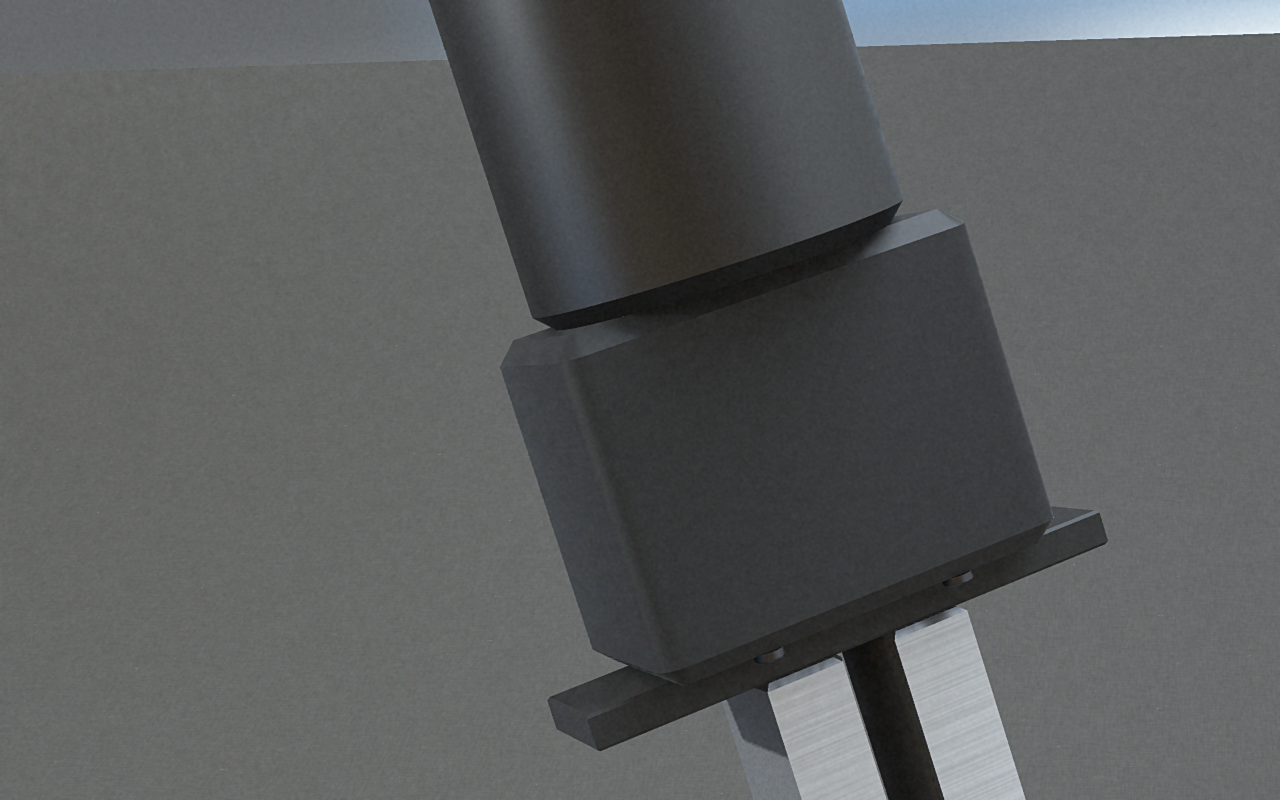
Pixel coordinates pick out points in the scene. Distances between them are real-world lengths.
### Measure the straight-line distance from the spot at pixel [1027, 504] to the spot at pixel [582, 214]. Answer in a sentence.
The spot at pixel [1027, 504] and the spot at pixel [582, 214] sit about 0.085 m from each other.

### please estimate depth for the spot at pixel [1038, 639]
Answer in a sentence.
The spot at pixel [1038, 639] is at a depth of 2.354 m.

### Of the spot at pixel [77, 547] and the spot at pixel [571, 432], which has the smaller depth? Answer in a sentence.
Out of the spot at pixel [77, 547] and the spot at pixel [571, 432], closest to the camera is the spot at pixel [571, 432].

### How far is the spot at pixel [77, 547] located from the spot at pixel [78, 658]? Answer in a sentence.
In the real scene, the spot at pixel [77, 547] and the spot at pixel [78, 658] are separated by 0.297 m, point to point.

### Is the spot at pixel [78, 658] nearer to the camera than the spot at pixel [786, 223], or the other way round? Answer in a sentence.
Between the spot at pixel [786, 223] and the spot at pixel [78, 658], the lens is nearest to the spot at pixel [786, 223].

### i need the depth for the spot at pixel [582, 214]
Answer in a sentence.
The depth at the spot at pixel [582, 214] is 0.322 m.

